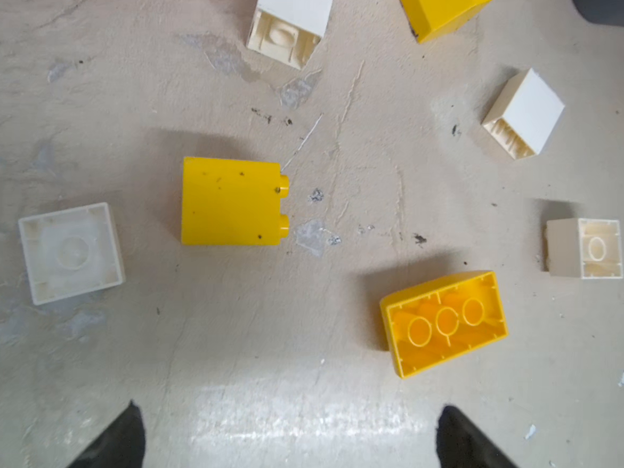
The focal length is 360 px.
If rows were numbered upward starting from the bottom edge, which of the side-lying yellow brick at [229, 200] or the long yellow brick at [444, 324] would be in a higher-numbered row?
the side-lying yellow brick
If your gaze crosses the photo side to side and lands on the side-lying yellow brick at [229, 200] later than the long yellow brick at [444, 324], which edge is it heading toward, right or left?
left
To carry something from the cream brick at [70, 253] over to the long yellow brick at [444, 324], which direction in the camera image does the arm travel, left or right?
right
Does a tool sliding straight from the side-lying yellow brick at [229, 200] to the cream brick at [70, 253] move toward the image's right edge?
no
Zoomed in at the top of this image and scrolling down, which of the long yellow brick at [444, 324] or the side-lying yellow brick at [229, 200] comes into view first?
the side-lying yellow brick
